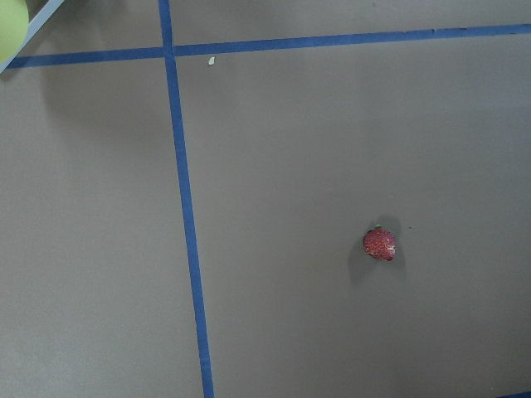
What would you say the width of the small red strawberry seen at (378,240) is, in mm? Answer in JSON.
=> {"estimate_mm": 31}
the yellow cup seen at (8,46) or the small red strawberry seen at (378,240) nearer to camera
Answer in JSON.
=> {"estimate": "yellow cup"}
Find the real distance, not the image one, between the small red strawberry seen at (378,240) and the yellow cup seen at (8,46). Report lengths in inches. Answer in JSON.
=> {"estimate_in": 13.3}
